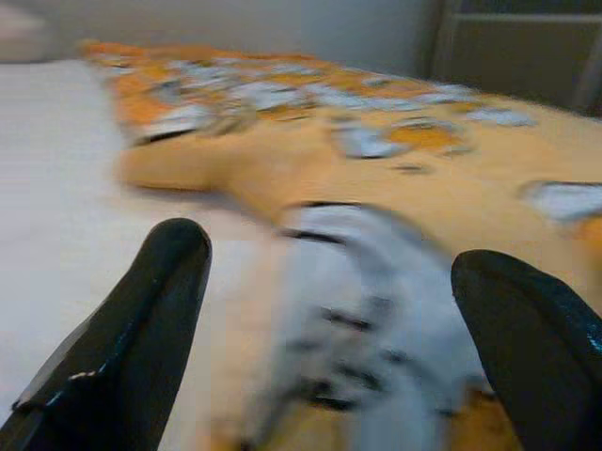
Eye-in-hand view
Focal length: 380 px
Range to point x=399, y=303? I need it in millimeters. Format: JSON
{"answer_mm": 223}
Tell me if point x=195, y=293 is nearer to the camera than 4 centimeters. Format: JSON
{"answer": false}
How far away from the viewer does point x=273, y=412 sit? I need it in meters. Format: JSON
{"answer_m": 0.187}
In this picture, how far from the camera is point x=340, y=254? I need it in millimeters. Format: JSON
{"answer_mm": 232}
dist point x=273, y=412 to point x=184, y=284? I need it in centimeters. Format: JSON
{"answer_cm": 13.1}
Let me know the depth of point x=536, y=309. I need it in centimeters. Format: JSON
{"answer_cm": 7.2}
